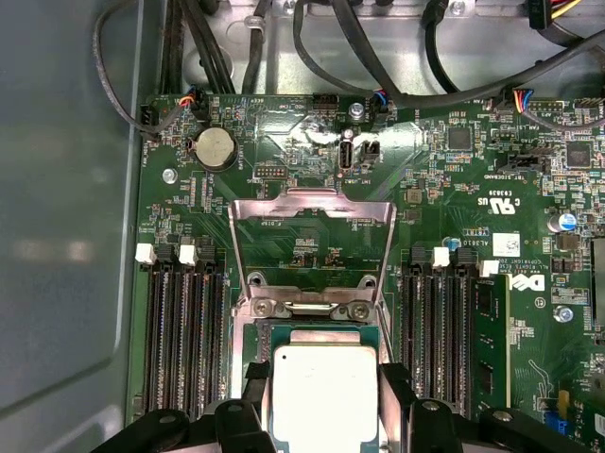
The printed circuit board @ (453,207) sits 7.2 inches from the camera.
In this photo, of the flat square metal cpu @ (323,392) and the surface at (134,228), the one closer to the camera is the flat square metal cpu @ (323,392).
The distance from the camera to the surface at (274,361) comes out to 5.8 inches.
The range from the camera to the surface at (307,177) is 7.4 inches.
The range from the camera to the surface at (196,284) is 7.2 inches.
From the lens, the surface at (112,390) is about 6.9 inches away.
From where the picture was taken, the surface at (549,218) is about 7.1 inches away.
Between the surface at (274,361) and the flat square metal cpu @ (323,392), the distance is 0.9 inches.
